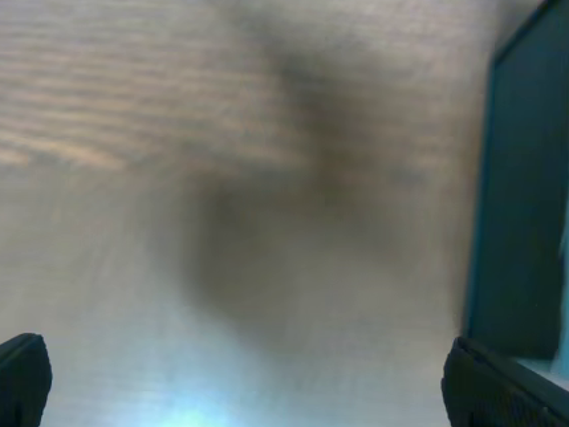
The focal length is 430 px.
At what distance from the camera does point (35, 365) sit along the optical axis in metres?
0.087

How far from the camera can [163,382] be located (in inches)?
8.89

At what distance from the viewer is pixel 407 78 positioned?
0.921ft

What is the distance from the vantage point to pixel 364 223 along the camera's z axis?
255 mm

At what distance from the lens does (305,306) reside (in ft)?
0.790

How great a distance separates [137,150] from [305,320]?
0.465 ft

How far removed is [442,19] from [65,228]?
0.276 metres

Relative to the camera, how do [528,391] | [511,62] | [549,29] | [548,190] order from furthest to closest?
1. [511,62]
2. [549,29]
3. [548,190]
4. [528,391]

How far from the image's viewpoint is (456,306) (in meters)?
0.246

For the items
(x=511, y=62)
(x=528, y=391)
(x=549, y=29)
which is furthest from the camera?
(x=511, y=62)

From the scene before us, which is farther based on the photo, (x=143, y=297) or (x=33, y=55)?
(x=33, y=55)

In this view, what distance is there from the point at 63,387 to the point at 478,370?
21.6 centimetres

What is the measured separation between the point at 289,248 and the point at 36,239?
0.148 metres

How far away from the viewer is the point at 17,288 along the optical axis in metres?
0.232

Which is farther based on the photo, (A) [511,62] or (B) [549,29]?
(A) [511,62]

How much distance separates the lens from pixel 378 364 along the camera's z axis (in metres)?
0.236

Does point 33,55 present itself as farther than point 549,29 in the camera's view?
Yes

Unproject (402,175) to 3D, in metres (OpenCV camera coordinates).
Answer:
(0.069, -0.023, 0.264)

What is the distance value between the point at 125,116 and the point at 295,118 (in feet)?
0.350

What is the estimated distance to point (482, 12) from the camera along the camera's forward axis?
29.7 centimetres

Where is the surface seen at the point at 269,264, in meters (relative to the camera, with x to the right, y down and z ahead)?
(-0.009, 0.029, 0.245)

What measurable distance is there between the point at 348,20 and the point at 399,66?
4.7cm

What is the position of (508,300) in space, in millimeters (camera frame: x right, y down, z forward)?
(102, 40, 209)
